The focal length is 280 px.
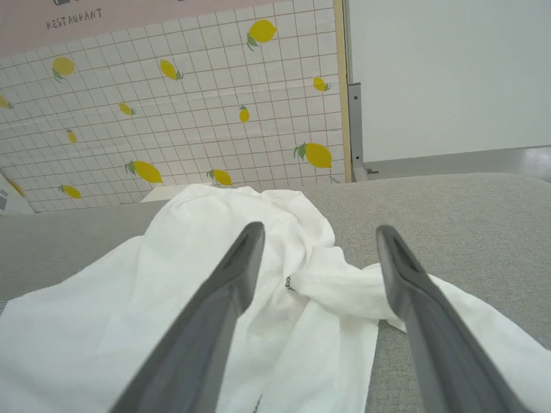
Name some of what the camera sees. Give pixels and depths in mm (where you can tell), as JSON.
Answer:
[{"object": "sleeve", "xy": [338, 286]}, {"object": "tiled wall", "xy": [172, 115], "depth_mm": 890}, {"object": "shirt", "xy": [114, 320], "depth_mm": 235}]

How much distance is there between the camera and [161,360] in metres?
0.059

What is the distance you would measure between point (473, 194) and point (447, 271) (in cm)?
15.1

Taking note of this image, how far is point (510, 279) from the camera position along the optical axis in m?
0.208

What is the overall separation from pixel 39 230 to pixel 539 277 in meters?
0.621

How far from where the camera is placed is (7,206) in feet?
4.028

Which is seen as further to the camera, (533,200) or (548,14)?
(548,14)

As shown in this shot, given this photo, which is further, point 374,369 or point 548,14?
point 548,14

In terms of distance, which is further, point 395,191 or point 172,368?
point 395,191

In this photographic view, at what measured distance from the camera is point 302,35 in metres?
0.709

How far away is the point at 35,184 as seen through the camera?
1.137 meters

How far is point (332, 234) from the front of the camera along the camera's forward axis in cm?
27.5

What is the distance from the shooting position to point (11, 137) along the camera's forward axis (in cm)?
102.5

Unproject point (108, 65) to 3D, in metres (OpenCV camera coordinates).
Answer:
(-0.469, -0.398, 0.836)

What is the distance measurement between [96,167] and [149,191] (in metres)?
0.191

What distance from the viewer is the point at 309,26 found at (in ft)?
2.282

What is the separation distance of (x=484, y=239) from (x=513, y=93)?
0.910 m

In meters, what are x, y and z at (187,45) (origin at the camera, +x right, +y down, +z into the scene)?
(-0.233, -0.430, 0.772)
